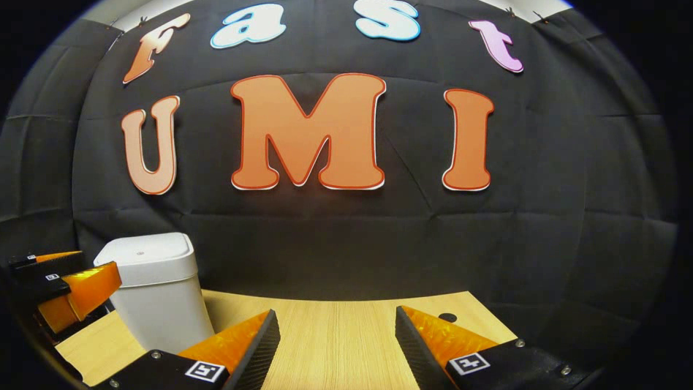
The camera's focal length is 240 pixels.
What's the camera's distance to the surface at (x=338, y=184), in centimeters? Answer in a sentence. The camera sees the surface at (x=338, y=184) at a depth of 60.7 cm.
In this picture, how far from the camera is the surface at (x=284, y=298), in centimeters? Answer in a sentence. From the viewpoint of this photo, the surface at (x=284, y=298) is 67.3 cm away.
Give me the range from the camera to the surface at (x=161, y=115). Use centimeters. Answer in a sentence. The camera depth at the surface at (x=161, y=115) is 53.9 cm.
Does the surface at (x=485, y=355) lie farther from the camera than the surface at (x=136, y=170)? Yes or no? No
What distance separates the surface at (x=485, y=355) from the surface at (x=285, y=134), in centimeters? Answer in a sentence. The distance of the surface at (x=485, y=355) from the surface at (x=285, y=134) is about 60.2 cm.
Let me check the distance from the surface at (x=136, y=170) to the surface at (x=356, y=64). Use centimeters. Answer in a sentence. The straight-line distance between the surface at (x=136, y=170) and the surface at (x=356, y=64) is 76.0 cm.
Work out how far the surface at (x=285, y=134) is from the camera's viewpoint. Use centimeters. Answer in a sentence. The camera sees the surface at (x=285, y=134) at a depth of 57.2 cm.
